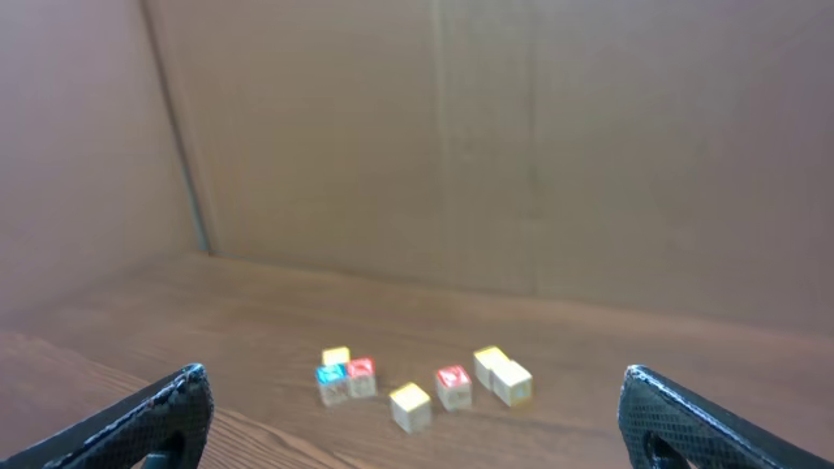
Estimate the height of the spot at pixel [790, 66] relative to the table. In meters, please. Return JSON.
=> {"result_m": 0.313}
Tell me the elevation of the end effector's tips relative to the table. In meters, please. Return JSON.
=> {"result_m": 0.259}
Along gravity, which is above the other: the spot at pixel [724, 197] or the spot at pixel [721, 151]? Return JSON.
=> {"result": "spot at pixel [721, 151]"}
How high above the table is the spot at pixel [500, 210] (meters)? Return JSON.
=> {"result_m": 0.140}
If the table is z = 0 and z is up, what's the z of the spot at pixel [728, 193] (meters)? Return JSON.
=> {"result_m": 0.172}
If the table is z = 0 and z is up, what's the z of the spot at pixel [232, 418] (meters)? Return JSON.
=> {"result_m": 0.000}
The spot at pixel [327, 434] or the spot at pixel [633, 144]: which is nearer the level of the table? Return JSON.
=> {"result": "spot at pixel [327, 434]"}
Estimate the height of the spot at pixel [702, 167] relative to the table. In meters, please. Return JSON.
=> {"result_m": 0.204}
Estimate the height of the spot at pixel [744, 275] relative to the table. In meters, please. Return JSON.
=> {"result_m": 0.067}
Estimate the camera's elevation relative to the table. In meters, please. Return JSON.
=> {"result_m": 0.321}
